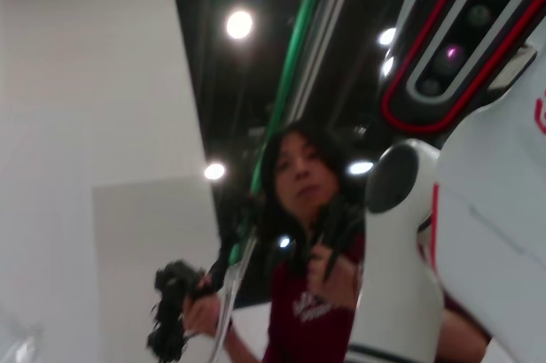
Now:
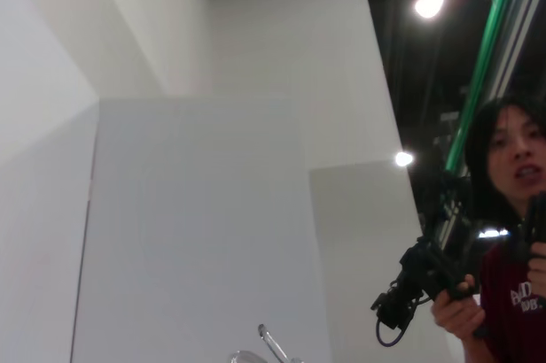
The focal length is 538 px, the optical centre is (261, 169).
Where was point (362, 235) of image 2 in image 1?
[164, 251]
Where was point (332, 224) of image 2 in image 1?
[133, 240]
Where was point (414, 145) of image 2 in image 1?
[223, 158]
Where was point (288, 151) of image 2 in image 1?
[69, 171]
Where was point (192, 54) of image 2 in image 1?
out of view
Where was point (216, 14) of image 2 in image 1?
[10, 8]
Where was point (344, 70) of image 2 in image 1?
[151, 81]
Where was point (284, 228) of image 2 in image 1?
[60, 257]
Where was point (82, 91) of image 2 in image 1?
out of view
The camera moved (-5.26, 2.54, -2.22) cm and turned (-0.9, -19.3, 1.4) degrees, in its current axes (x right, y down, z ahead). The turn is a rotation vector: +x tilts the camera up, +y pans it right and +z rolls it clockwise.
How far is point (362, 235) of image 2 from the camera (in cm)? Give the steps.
In image 1: (164, 251)
Lens distortion: small
With the camera's turn undone = (164, 251) rotated by (0.9, 19.3, -1.4) degrees = (349, 242)
Shift in x = 349 - 362 = -13 px
Pixels from centre = 349 - 261 = 88 px
Depth = (focal length * move right - pixels from centre * move ahead) / shift = (538 * (-5.26) - 88 * (-2.22)) / (-13) = (-2829.88 - (-195.36)) / (-13) = -2634.52 / (-13) = 202.7 cm
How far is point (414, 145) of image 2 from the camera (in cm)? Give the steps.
In image 1: (223, 158)
Lens distortion: small
With the camera's turn undone = (223, 158) rotated by (0.9, 19.3, -1.4) degrees = (407, 148)
Shift in x = 407 - 414 = -7 px, too small to triangulate
Depth: about 686.8 cm
